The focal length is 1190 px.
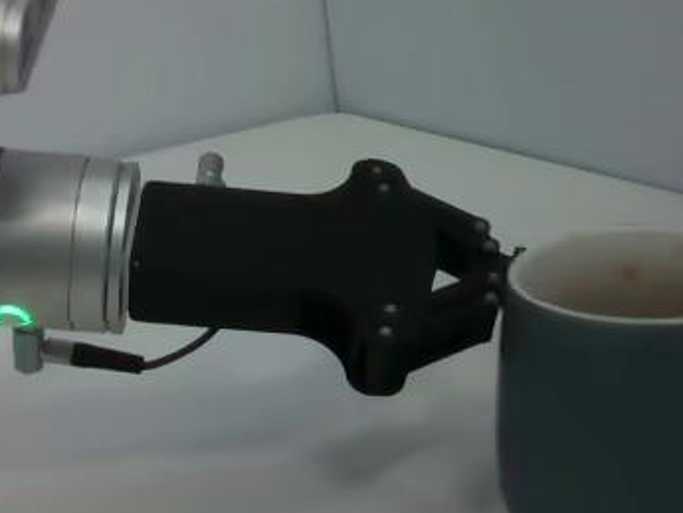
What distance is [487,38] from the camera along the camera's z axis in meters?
0.811

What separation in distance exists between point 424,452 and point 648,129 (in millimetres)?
335

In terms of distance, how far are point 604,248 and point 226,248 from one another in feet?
0.401

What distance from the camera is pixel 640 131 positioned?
71.5 cm

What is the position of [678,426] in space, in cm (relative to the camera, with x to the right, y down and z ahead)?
(9.2, 4.6, 33.4)

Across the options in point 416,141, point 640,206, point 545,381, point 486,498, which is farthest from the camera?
point 416,141

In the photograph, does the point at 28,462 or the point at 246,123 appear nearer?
the point at 28,462

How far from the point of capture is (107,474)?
45.4cm

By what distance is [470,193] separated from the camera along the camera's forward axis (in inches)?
29.33

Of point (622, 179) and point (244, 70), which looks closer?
point (622, 179)

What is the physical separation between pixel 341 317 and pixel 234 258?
40 millimetres

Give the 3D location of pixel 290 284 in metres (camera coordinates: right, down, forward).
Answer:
(-0.016, 0.009, 0.382)

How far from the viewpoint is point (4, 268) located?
1.251 feet

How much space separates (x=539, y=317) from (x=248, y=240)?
0.098m

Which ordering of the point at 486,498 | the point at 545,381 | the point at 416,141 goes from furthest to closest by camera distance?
the point at 416,141, the point at 486,498, the point at 545,381

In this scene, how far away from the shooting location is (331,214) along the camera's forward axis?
1.295 ft

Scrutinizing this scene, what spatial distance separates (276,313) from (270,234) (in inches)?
1.01

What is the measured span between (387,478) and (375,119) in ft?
1.830

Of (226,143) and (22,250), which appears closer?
(22,250)

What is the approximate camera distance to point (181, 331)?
576 mm

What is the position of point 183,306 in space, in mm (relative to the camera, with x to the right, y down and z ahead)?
(-52, 16, 390)

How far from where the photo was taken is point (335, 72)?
0.998 meters

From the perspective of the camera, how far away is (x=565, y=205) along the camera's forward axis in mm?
705
